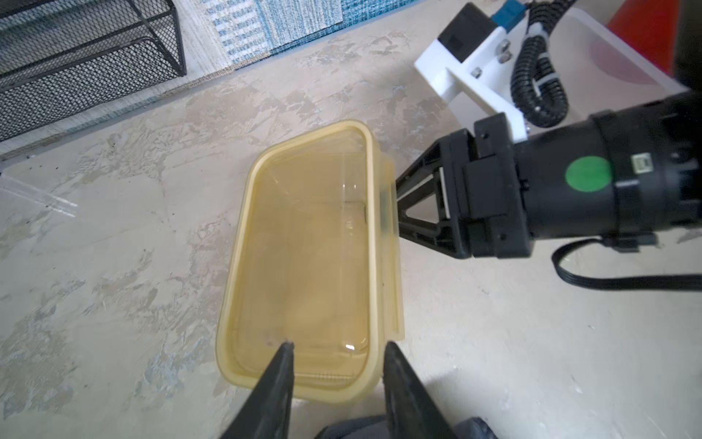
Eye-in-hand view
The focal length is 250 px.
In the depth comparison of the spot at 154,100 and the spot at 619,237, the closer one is the spot at 619,237.
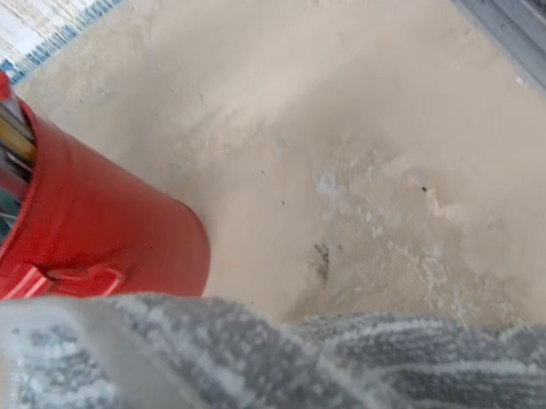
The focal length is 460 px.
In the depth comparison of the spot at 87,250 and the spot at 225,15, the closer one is the spot at 87,250.
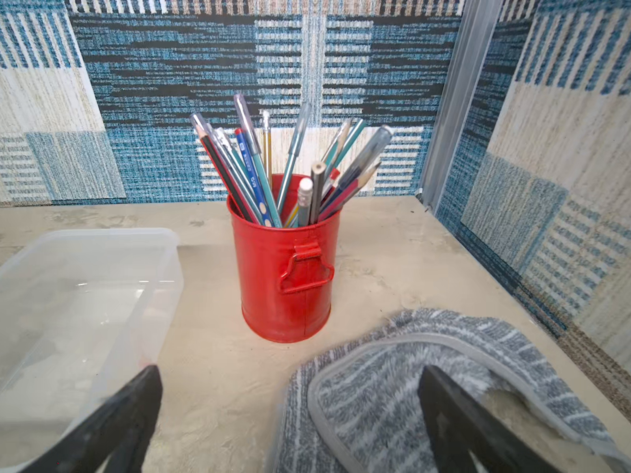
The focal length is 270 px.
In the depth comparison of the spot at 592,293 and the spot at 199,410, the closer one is the spot at 199,410.
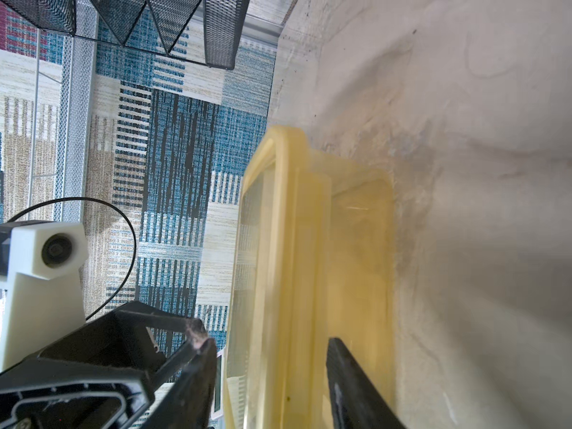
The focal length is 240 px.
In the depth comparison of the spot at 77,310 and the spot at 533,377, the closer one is the spot at 533,377.
